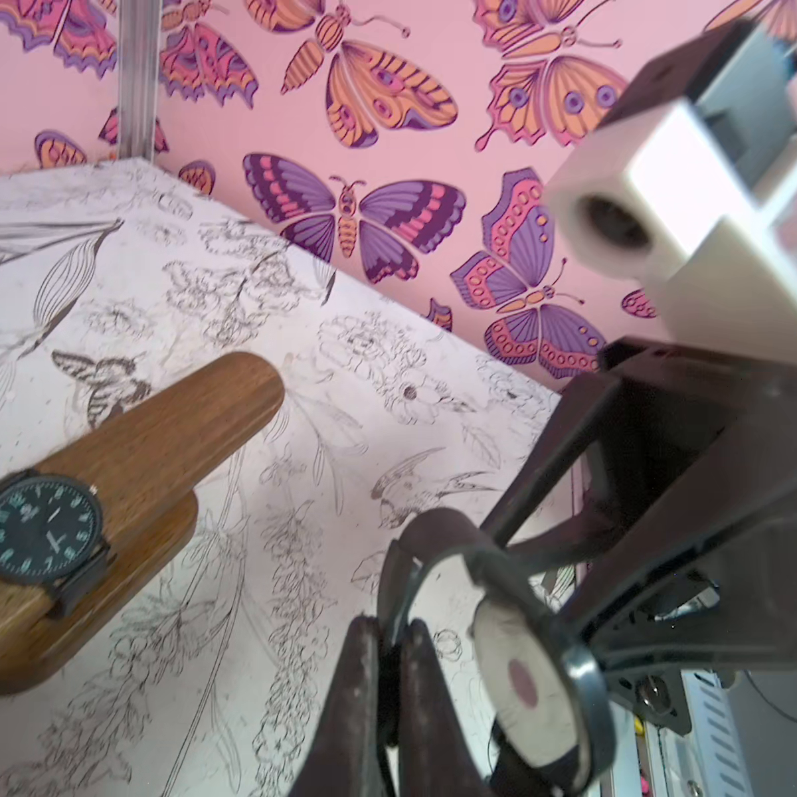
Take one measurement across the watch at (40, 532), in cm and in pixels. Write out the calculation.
Actual size ≈ 5.7 cm
Edge pixels: (14, 473), (73, 607)
Size in pixels = √((73 − 14)² + (607 − 473)²) = 146 px
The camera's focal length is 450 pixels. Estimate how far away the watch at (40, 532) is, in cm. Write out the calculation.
Distance from the camera = focal length × actual size ÷ size in pixels = 450 × 5.7 ÷ 146 = 17.6 cm
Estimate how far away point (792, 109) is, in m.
0.101
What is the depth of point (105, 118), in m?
0.628
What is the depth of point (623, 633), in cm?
12.0
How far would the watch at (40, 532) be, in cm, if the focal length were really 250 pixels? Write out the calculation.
Distance from the camera = focal length × actual size ÷ size in pixels = 250 × 5.7 ÷ 146 = 9.8 cm
